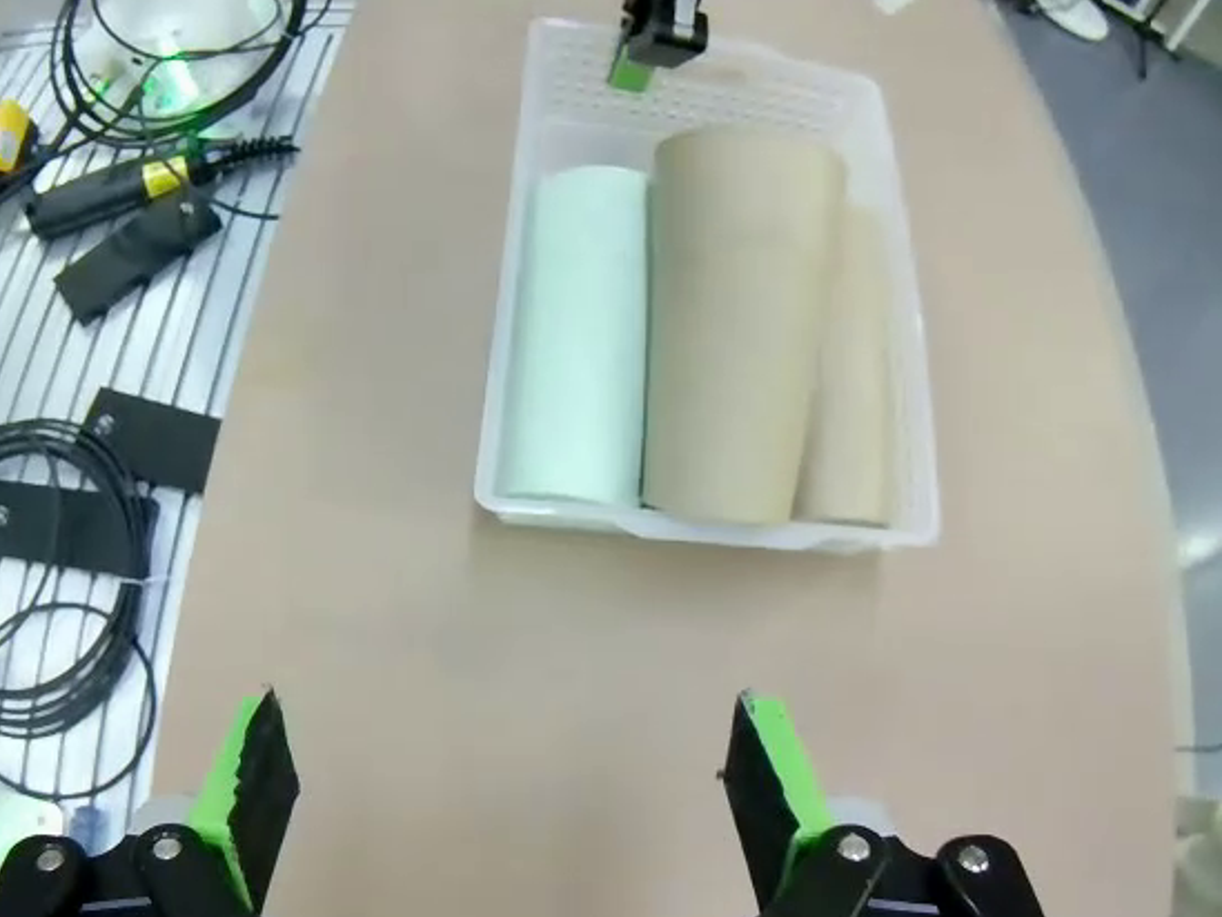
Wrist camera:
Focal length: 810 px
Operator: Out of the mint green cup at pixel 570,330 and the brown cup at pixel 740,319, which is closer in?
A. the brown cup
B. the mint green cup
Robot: A. the brown cup
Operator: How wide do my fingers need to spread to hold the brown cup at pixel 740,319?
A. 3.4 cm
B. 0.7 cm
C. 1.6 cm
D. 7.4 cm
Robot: D. 7.4 cm
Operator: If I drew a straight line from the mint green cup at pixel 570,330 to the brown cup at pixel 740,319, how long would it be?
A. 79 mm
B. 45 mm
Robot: A. 79 mm
